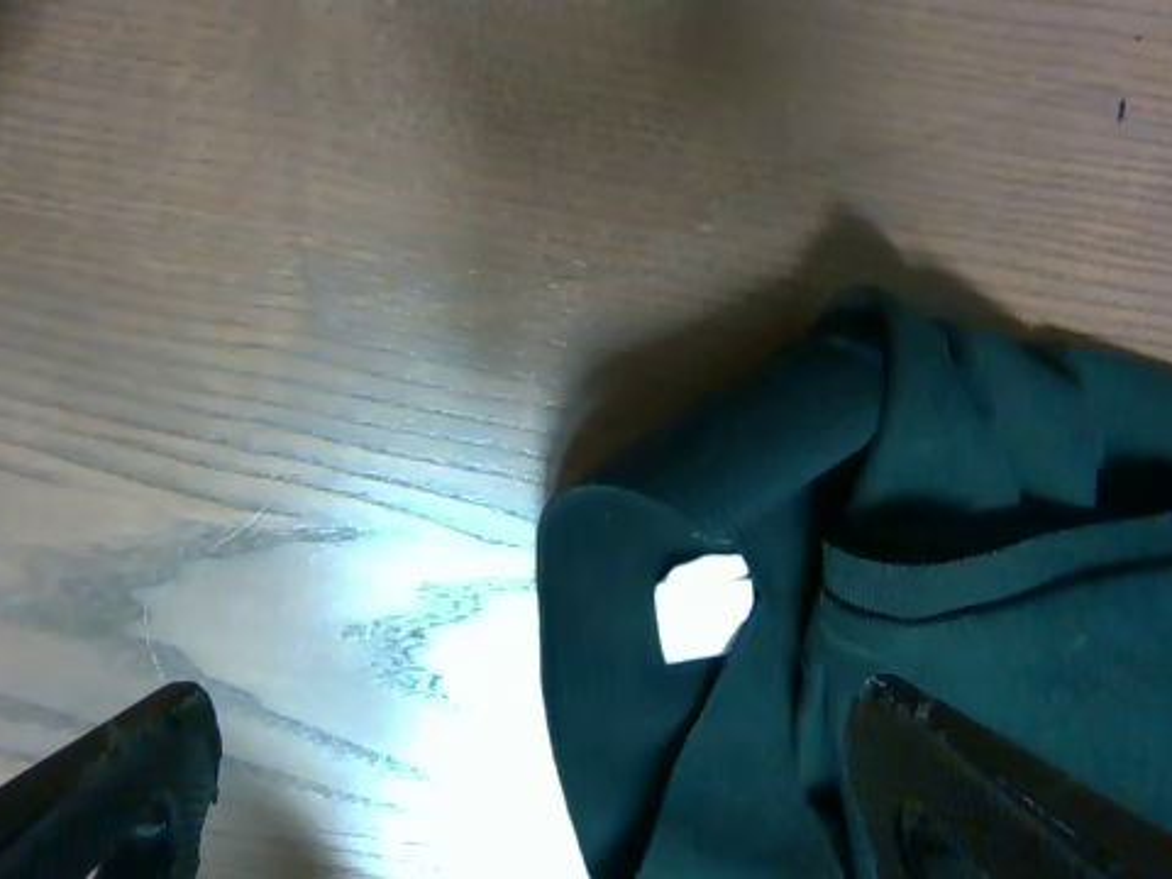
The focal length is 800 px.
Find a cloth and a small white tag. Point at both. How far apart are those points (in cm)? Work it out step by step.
Cloth: at (1007, 509), depth ≈ 20.8 cm
Small white tag: at (704, 596), depth ≈ 22.8 cm
Difference across the image ≈ 8.1 cm
Depth difference = 22.8 - 20.8 = 2.0 cm
Straight-line distance = √(difference across the image² + depth difference²) = √(8.1² + 2.0²) = 8.3 cm
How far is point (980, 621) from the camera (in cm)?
21.2
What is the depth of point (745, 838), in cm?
23.0
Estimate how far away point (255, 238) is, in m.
0.218
